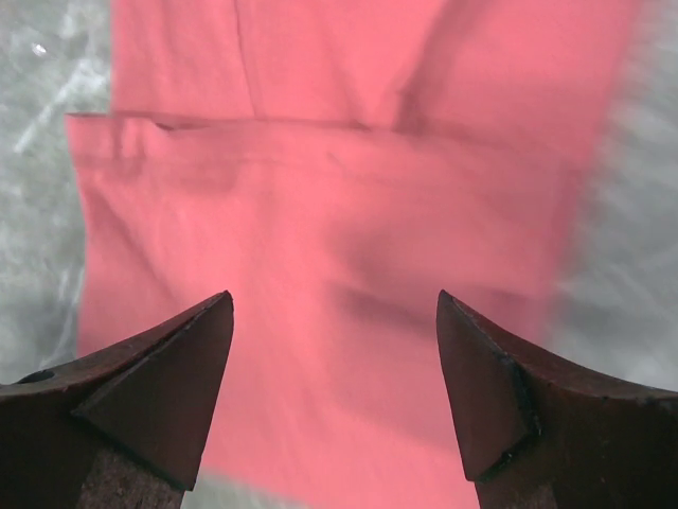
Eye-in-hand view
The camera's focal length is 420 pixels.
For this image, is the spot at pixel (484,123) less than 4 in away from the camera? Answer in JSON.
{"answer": false}
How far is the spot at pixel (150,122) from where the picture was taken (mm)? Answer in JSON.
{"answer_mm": 240}
